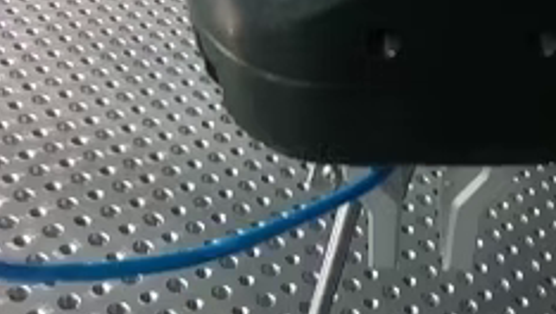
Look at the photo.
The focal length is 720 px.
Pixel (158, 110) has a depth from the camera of 43.8 centimeters.
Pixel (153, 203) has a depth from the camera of 37.1 centimeters.
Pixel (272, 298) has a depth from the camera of 33.3 centimeters.
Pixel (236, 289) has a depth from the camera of 33.2 centimeters.
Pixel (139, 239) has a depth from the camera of 34.9 centimeters.
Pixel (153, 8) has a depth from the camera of 53.9 centimeters.
